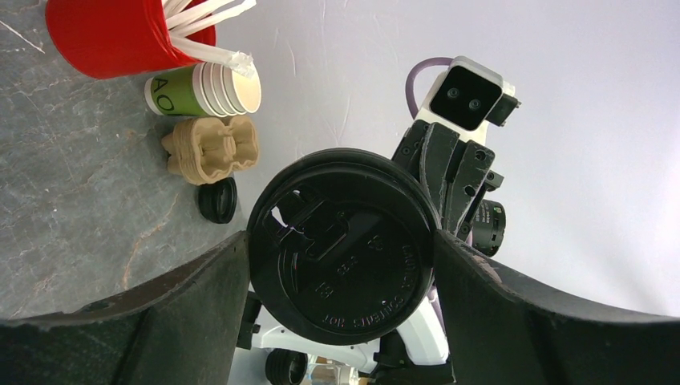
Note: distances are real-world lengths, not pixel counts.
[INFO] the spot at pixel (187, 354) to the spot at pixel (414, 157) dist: 0.194 m
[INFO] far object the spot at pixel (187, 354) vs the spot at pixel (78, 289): the spot at pixel (78, 289)
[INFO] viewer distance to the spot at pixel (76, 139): 0.425 m
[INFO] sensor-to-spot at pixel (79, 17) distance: 0.391 m
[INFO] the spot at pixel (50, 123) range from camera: 0.396 m
